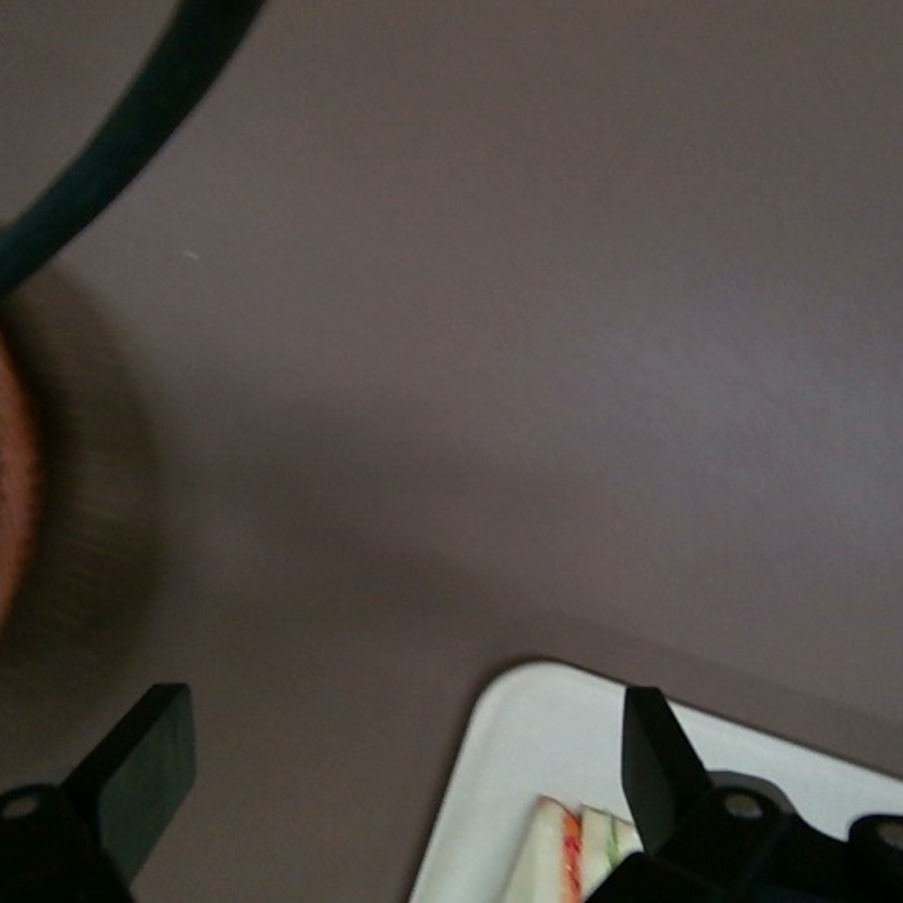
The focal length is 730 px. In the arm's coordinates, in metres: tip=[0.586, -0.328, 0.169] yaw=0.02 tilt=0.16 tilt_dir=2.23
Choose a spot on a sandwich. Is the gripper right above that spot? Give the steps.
Sandwich: pixel (572, 849)
Spot straight below the gripper: (475, 563)
Error right in the picture ≈ 0.042 m
Error up in the picture ≈ -0.129 m
Picture right, in the arm's axes = (cos(yaw), sin(yaw)) = (cos(0.02), sin(0.02)) = (1.000, 0.020)
Picture up, in the arm's axes = (-sin(yaw), cos(yaw)) = (-0.020, 1.000)
Move = error right × picture right + error up × picture up = 0.042 × (1.000, 0.020) + (-0.129) × (-0.020, 1.000) = (0.045, -0.128) m
Goal = tip + move = (0.586, -0.328) + (0.045, -0.128) = (0.631, -0.456) m
Distance to move = √(0.045² + (-0.128)²) = 0.136 m
Lined up (within 0.02 m)? 0.136 ≥ 0.02, so no
